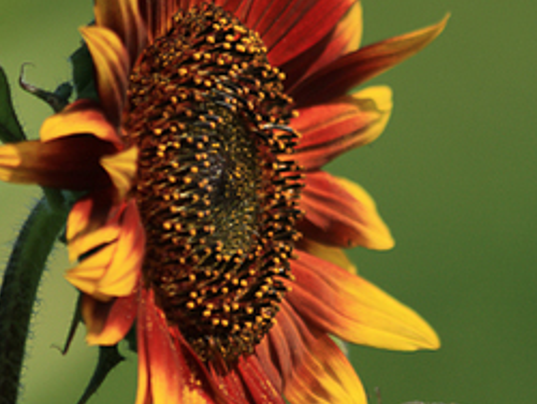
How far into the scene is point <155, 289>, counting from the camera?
29.5 cm.

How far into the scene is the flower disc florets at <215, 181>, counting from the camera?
30.4 cm.

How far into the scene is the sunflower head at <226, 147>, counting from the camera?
31.3 cm.

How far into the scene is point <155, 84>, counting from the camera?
29.7 cm.

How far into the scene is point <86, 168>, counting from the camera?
26.7 cm.

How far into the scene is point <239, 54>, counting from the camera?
31.7 cm.

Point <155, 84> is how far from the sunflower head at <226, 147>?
2.2 cm.

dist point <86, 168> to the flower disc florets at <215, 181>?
4.2 cm.

